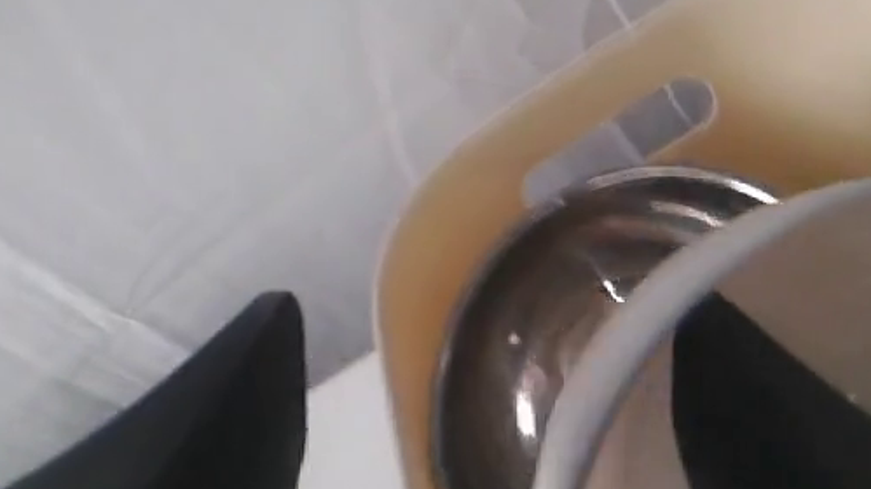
Prompt: Operator check: the circle bin at (838,82) left or right of TCP?
a: left
b: right
Response: b

Prompt: How far must you still advance to be level with the circle bin at (838,82)?
a: 0.034 m
b: 0.345 m
c: 0.074 m
d: 0.160 m
Response: d

